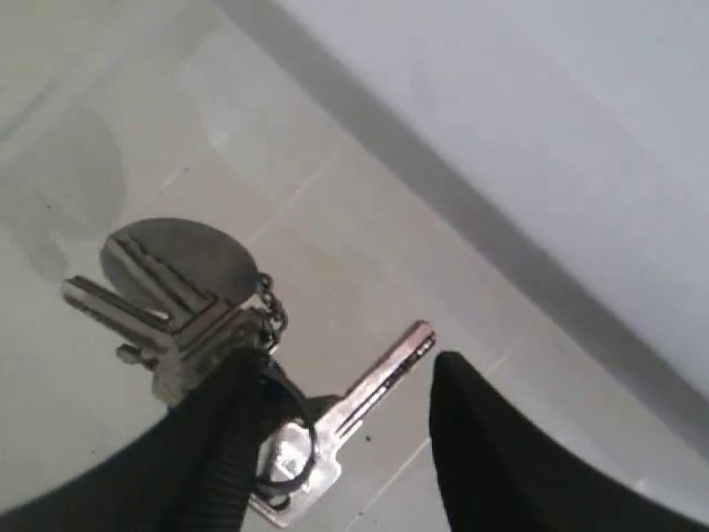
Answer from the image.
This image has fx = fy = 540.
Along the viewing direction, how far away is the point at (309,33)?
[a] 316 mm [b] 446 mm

a

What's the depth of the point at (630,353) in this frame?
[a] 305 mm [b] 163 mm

a

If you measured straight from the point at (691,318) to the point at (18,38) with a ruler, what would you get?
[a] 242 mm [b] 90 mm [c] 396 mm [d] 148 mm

c

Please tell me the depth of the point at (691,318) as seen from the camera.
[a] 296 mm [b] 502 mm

a

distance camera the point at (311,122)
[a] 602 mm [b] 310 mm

b

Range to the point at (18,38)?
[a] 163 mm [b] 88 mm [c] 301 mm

c

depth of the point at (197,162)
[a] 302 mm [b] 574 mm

a

